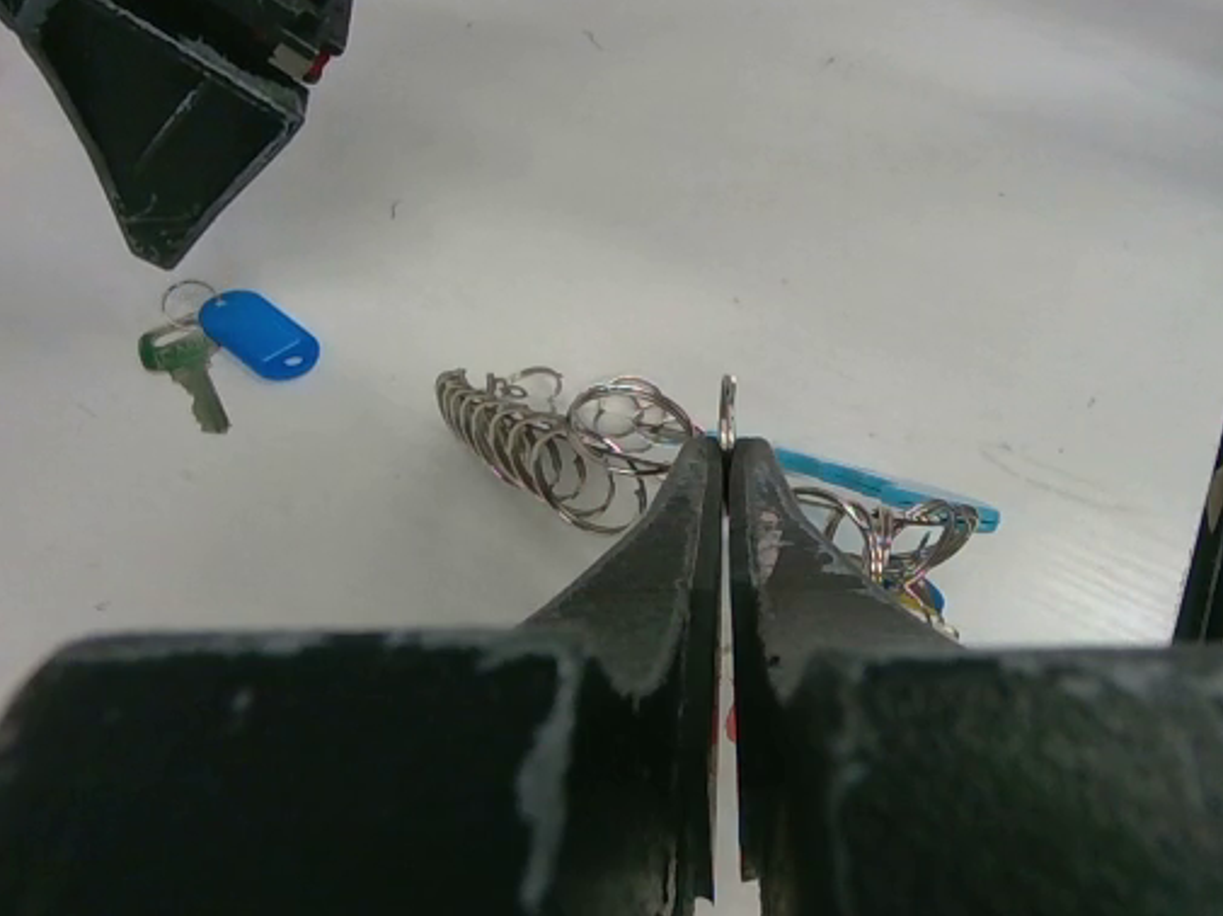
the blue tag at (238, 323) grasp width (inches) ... 0.8
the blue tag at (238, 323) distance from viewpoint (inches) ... 12.4
